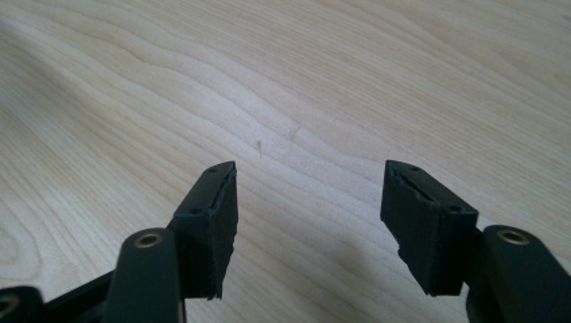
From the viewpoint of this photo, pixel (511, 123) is 15 cm away.
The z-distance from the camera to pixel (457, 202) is 7 cm.
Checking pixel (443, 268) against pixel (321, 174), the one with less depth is pixel (443, 268).
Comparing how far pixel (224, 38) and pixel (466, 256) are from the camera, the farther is pixel (224, 38).
